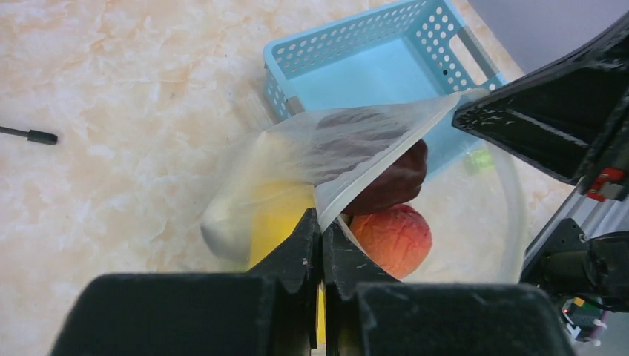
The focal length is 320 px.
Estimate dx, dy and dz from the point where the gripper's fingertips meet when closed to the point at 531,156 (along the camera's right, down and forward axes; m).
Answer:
(0.126, -0.032, 0.040)

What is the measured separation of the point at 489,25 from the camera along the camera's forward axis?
1.997 ft

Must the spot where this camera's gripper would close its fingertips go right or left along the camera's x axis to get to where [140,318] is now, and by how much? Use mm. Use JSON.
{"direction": "left", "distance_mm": 18}

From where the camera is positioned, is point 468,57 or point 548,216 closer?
point 548,216

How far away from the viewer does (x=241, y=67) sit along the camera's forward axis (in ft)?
1.344

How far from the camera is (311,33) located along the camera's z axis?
0.354 meters

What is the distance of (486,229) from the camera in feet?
1.509

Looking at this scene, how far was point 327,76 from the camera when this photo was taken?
44.3 centimetres

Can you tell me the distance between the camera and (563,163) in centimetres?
17.6

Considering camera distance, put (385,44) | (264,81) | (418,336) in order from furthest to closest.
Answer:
(385,44), (264,81), (418,336)

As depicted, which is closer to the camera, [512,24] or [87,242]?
[87,242]

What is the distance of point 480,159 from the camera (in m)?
0.472

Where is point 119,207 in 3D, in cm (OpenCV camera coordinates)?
(-20.4, 3.0, 32.3)

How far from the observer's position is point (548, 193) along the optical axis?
52.0 centimetres

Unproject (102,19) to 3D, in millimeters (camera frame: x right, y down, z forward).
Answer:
(-255, -186, 371)

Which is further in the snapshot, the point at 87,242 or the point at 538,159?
the point at 87,242

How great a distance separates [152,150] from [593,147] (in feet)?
1.222

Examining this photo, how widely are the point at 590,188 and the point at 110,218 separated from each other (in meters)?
0.382

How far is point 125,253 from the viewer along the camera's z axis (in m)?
0.313

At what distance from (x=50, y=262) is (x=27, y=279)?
0.021 m

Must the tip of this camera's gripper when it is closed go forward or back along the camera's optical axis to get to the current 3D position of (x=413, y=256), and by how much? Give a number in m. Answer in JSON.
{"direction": "forward", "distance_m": 0.085}

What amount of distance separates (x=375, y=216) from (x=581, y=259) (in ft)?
1.139

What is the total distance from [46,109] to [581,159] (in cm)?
45.4

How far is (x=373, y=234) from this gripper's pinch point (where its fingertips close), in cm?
10.1

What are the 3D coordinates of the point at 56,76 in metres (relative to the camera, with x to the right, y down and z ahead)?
(-0.282, -0.109, 0.338)

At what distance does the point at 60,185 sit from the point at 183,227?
12.3 centimetres

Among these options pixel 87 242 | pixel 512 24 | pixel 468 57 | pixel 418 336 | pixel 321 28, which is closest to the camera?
pixel 418 336
